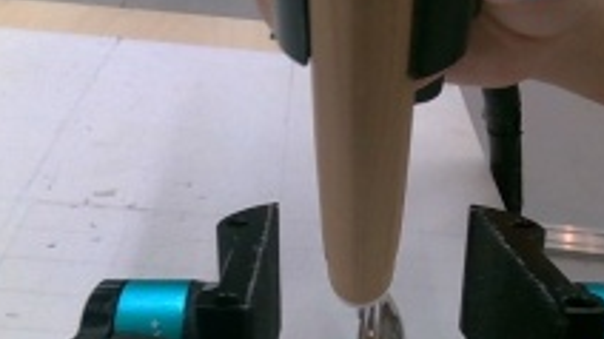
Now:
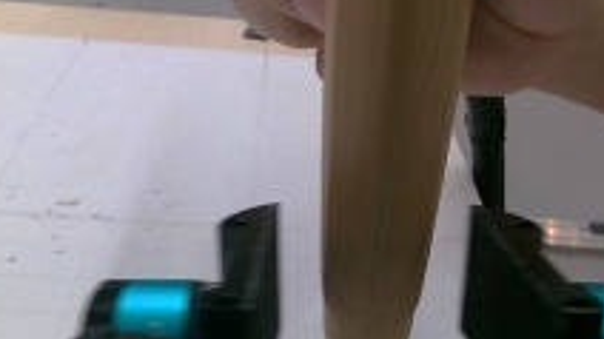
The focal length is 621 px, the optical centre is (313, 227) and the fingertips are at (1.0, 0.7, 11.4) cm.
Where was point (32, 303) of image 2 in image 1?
[72, 286]
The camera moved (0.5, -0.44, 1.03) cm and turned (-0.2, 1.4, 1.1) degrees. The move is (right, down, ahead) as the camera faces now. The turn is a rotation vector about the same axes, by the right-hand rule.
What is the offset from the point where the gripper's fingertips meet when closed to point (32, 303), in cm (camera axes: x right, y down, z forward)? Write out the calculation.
Same point in image 1: (72, 286)
Lens distortion: small
Corrected for the turn = (72, 286) rotated by (0.2, -1.4, -1.1) degrees = (56, 289)
Disparity in x = 56 - 32 = 24 px
Pixels from centre = 56 - 313 = -257 px
Depth = (focal length * move right - pixels from centre * move ahead) / disparity = (621 * 0.5 - (-257) * 1.03) / 24 = (310.5 - (-264.71)) / 24 = 575.21 / 24 = 24.0 cm
Right of the camera = (x - centre x) * depth / focal length = (32 - 313) * 24.0 / 621 = -10.9 cm
Down from the camera = (y - centre y) * depth / focal length = (303 - 227) * 24.0 / 621 = 2.9 cm
From the fingertips = (right, down, depth) - fingertips = (-10.9, 2.9, 24.0) - (1.0, 0.7, 11.4) = (-11.9, 2.2, 12.6) cm
Between the fingers? no
